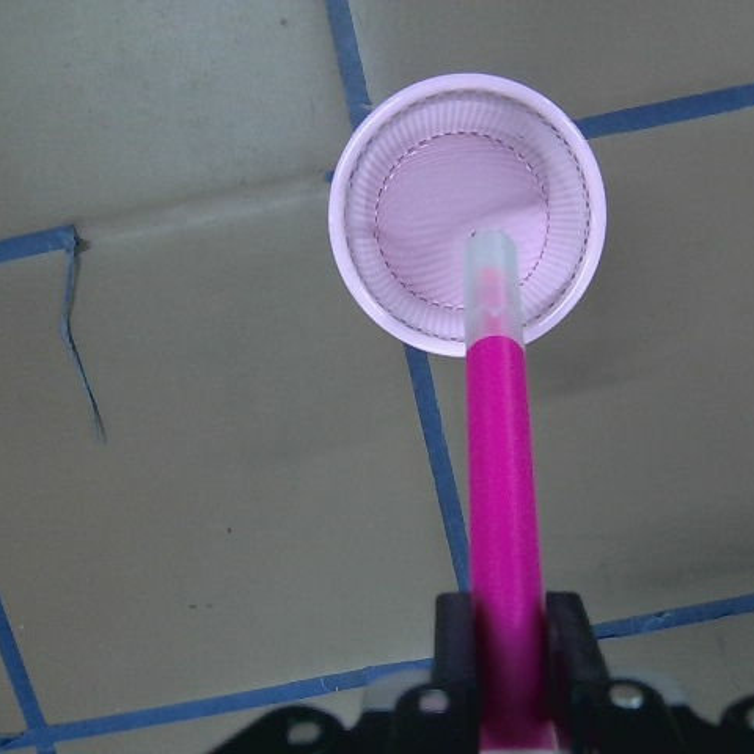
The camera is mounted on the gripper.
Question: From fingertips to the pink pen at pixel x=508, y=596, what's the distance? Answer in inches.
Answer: Around 0.6 in

